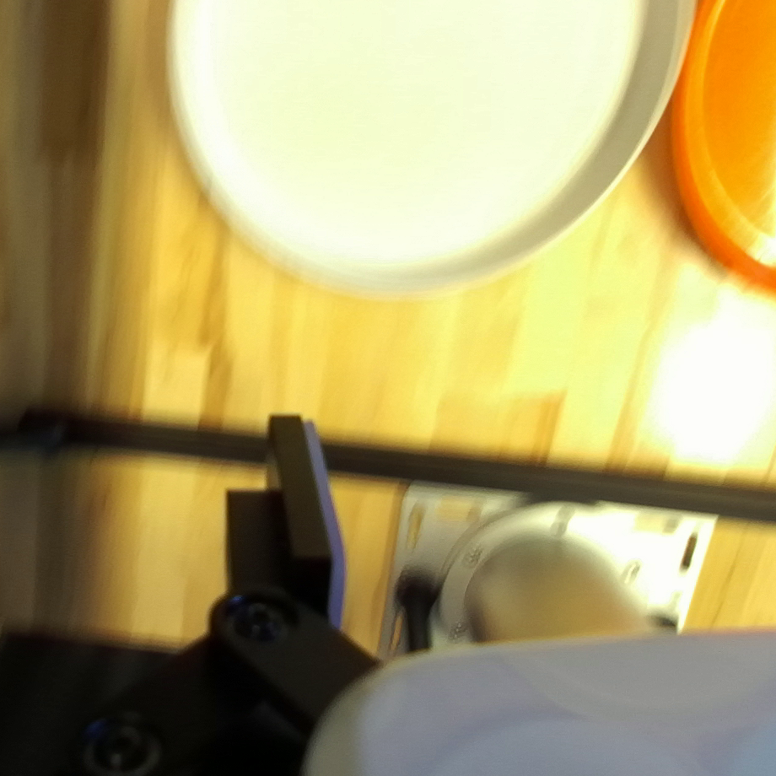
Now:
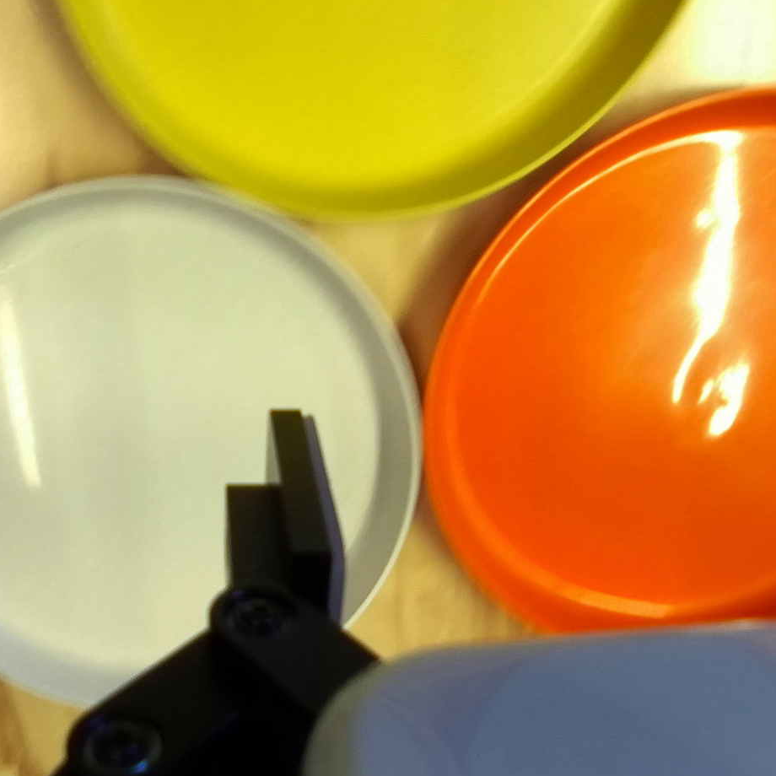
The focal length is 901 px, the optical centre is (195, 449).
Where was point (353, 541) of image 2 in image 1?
[581, 166]
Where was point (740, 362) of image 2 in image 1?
out of view
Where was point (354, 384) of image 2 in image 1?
out of view
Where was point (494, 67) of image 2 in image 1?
out of view
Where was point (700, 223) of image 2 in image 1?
out of view
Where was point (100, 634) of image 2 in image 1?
[327, 222]
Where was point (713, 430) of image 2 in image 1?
out of view
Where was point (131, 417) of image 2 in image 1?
[417, 0]
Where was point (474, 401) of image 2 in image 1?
[727, 41]
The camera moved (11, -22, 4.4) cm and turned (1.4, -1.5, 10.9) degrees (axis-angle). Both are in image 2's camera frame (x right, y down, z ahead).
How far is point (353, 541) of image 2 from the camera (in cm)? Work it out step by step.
Same point in image 1: (581, 166)
Lens distortion: small
Without the rotation = (581, 166) rotated by (-1.4, 1.5, -10.9) degrees = (547, 117)
Parallax in y = 117 - 541 = -424 px
Pixels from centre = 117 - 449 = -332 px
Depth = (focal length * move down - pixels from centre * move ahead) / parallax = (901 * (-22) - (-332) * 4.4) / (-424) = (-19822 - (-1460.8)) / (-424) = -18361.2 / (-424) = 43.3 cm
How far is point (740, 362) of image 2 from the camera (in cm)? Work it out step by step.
Same point in image 1: out of view, so can't triangulate
Depth ~ 39.8 cm
